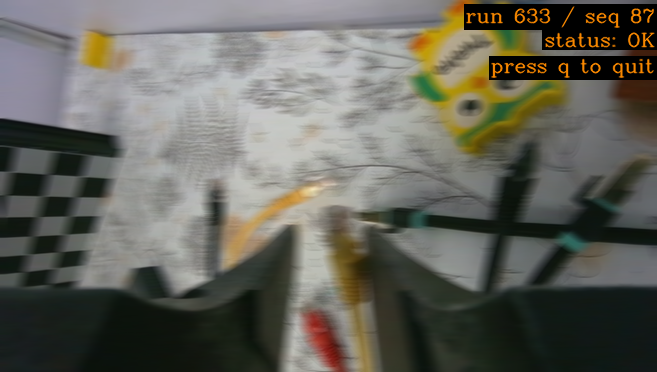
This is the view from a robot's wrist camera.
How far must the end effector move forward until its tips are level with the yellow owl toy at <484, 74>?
Still 5.9cm.
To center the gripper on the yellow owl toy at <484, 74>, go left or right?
Should be right.
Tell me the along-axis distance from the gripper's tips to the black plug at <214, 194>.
11.2cm more.
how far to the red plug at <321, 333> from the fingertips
Something like 10.3cm.
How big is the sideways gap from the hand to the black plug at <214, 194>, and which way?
Looks like 10.6cm left.
